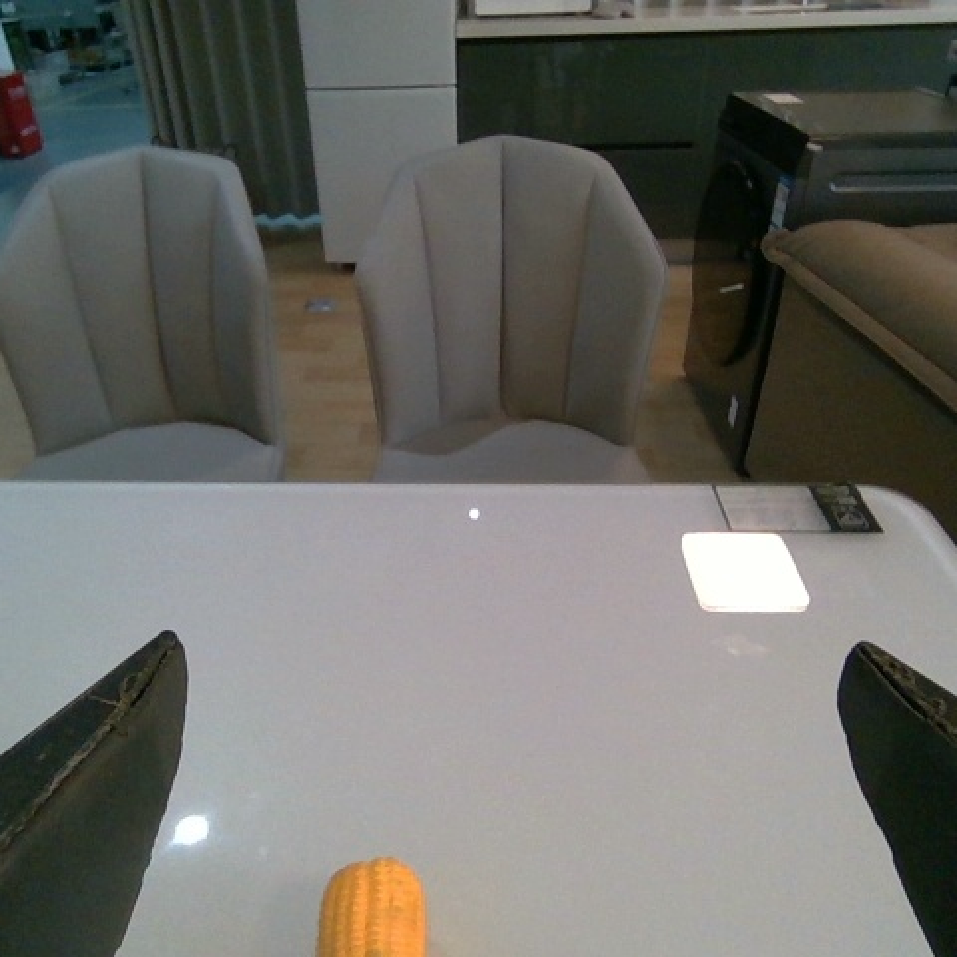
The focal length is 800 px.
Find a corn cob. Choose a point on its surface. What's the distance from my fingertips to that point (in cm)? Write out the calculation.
Where the fingertips would meet: at (509, 666), depth: about 10.0 cm
Corn cob: at (373, 902), depth: about 37.1 cm
Forward = object depth - fingertip depth = 37.1 - 10.0 = 27.1 cm
Right of the fingertips: about -4.2 cm
Down from the fingertips: about 17.2 cm
Total distance = sqrt(forward^2 + right^2 + down^2) = sqrt(27.1^2 + (-4.2)^2 + 17.2^2) = 32.4 cm
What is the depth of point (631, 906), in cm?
42.9
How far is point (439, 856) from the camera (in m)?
0.45
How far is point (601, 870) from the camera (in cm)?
44.6
